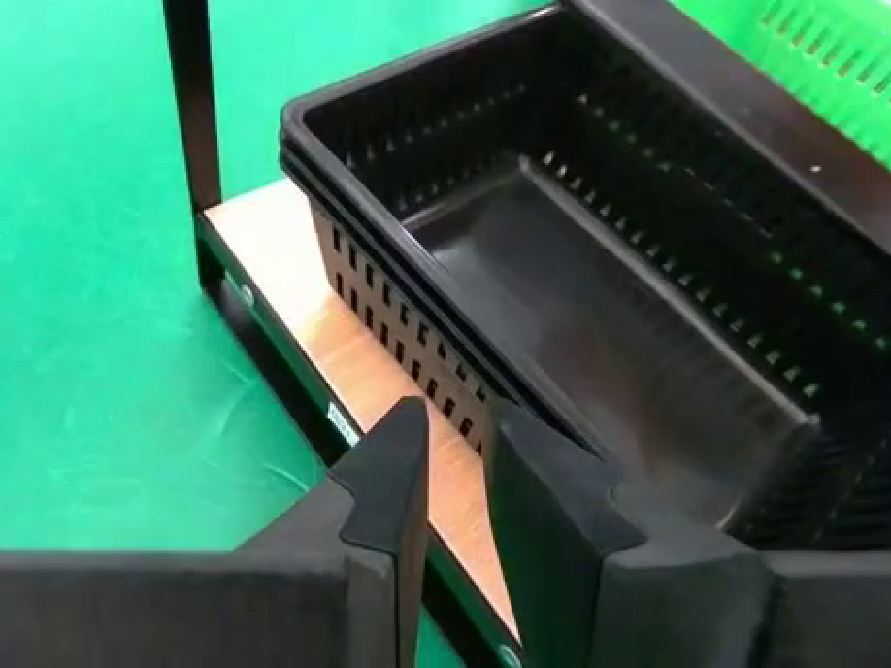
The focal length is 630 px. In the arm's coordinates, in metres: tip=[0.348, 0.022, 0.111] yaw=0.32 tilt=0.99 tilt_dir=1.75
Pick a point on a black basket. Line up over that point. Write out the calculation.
Black basket: at (589, 263)
Going straight down, the gripper lands at: (355, 584)
Offset right in the image ≈ 0.060 m
Offset up in the image ≈ 0.082 m
Image right, in the arm's axes = (cos(yaw), sin(yaw)) = (cos(0.32), sin(0.32)) = (0.949, 0.315)
Image up, in the arm's axes = (-sin(yaw), cos(yaw)) = (-0.315, 0.949)
Move = offset right × image right + offset up × image up = 0.060 × (0.949, 0.315) + 0.082 × (-0.315, 0.949) = (0.031, 0.097) m
Target = tip + move = (0.348, 0.022) + (0.031, 0.097) = (0.379, 0.119) m
Distance to move = √(0.031² + 0.097²) = 0.102 m
Lined up before the move (within 0.02 m)? 0.102 ≥ 0.02, so no
